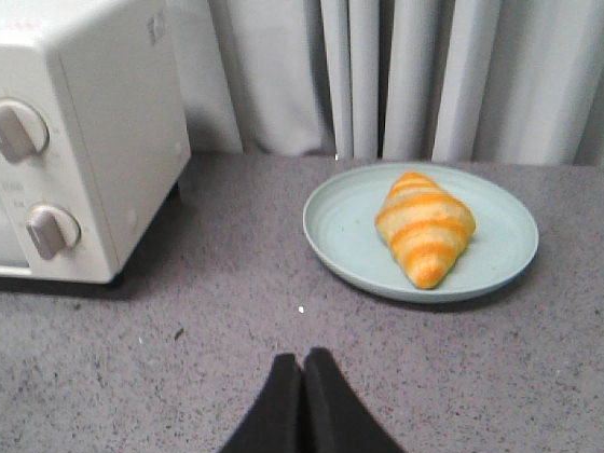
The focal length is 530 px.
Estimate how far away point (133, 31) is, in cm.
40.2
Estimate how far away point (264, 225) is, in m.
0.51
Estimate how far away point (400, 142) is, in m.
0.62
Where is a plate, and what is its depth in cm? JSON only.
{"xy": [340, 210], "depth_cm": 51.9}
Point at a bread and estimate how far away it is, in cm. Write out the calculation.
Pixel: (426, 227)
Endpoints: (384, 202), (456, 257)
Size in the image = √((456 - 384)² + (257 - 202)²) = 91 px
True size ≈ 7.9 cm
Depth = focal length · true size / size in the image = 530 · 7.9 / 91 = 46.0 cm
